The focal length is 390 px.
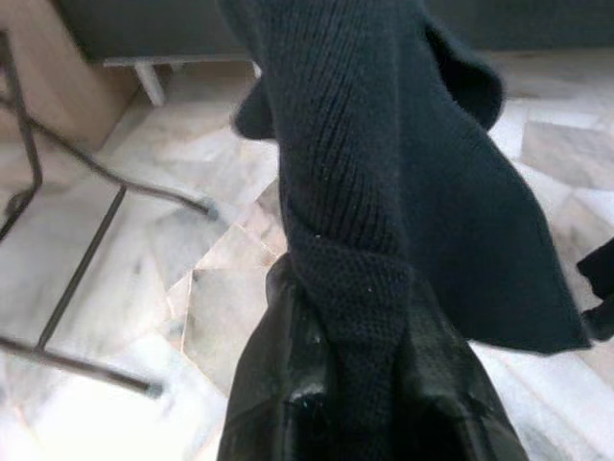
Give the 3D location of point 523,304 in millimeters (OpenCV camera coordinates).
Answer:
(60, 21, 109)

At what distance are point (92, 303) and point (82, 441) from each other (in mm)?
302

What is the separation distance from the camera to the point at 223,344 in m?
0.84

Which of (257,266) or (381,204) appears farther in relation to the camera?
(257,266)

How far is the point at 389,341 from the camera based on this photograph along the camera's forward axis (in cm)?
6.0

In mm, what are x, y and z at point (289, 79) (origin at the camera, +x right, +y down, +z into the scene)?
(-3, -24, 63)

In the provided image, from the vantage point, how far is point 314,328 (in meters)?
0.06

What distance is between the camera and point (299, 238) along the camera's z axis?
0.212 ft

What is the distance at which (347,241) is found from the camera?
6.2cm

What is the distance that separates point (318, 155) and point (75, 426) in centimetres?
94.6

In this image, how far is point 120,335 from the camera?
0.88 meters

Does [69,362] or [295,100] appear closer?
[295,100]

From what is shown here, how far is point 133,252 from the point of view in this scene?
3.313 feet

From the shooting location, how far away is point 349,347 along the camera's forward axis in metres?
0.06

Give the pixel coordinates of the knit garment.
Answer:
(383,173)

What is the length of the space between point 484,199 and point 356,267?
6.0cm

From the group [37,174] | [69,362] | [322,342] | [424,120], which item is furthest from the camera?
[37,174]

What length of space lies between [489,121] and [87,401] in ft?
3.07
